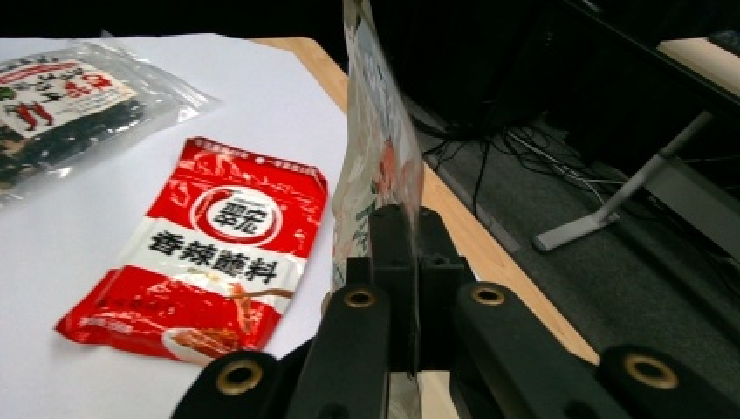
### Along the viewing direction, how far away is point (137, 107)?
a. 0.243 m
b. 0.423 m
b

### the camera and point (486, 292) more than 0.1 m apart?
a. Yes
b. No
b

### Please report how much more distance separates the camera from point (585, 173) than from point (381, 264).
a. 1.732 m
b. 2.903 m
a

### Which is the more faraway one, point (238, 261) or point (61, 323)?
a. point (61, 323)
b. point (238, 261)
b

